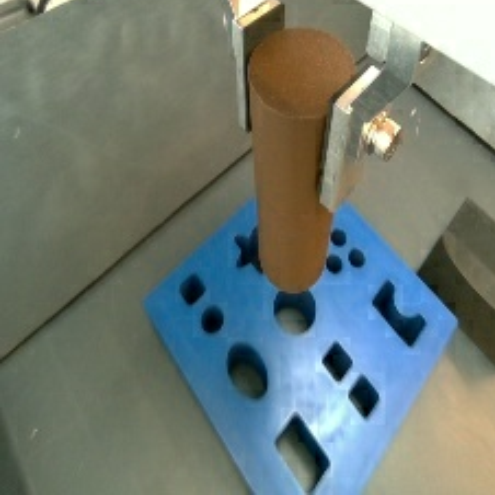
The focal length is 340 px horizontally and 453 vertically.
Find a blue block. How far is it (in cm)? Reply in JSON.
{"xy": [338, 366], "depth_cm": 35.3}
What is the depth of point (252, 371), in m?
0.36
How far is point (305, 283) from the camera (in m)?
0.19
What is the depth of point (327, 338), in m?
0.34
